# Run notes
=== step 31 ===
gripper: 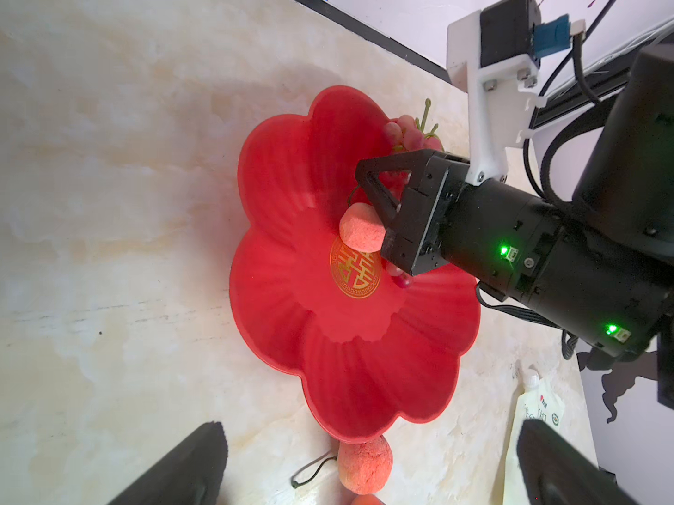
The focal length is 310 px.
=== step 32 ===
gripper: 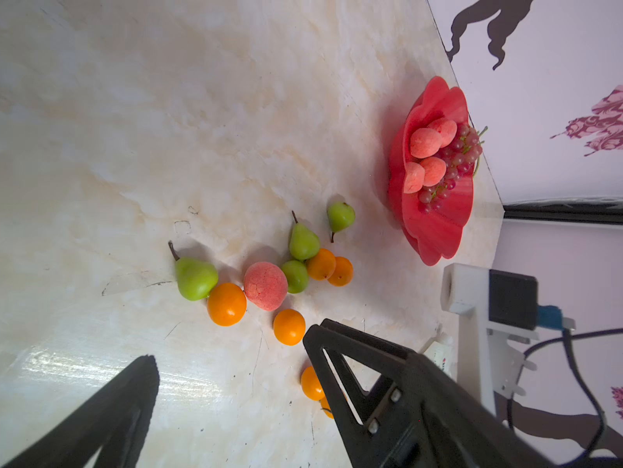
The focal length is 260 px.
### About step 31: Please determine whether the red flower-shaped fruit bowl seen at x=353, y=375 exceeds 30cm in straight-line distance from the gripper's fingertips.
No

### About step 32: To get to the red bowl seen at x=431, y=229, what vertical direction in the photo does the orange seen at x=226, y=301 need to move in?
Up

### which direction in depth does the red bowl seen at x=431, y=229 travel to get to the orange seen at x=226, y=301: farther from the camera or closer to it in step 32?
Closer

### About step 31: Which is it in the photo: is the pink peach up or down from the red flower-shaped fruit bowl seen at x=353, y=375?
Up

